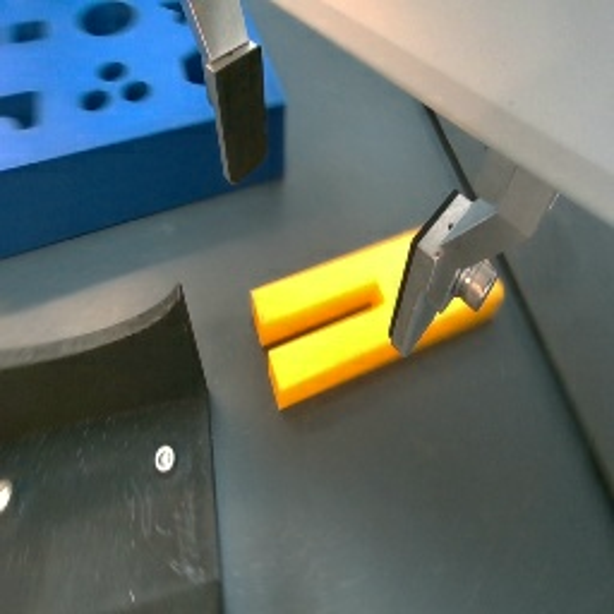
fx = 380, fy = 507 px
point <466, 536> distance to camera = 189 mm
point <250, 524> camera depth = 186 mm
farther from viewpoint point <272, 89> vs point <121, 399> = point <272, 89>
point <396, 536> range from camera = 187 mm
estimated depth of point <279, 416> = 211 mm
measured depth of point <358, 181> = 298 mm
